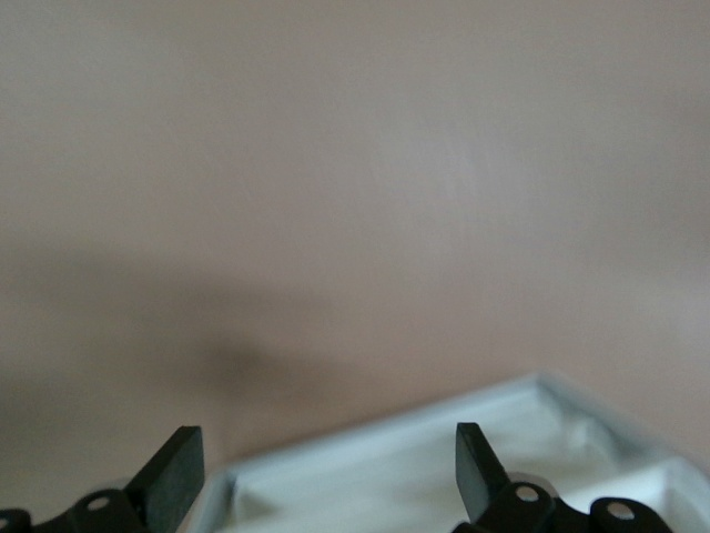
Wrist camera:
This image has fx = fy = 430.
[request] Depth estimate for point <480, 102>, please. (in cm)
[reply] Roughly 32.3 cm.
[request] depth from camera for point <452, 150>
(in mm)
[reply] Roughly 327 mm.
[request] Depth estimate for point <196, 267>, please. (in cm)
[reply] Roughly 32.2 cm.
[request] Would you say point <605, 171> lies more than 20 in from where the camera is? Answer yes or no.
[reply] No.
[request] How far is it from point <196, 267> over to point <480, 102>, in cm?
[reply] Roughly 24.7 cm.
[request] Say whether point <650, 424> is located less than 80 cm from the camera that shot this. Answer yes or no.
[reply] Yes.
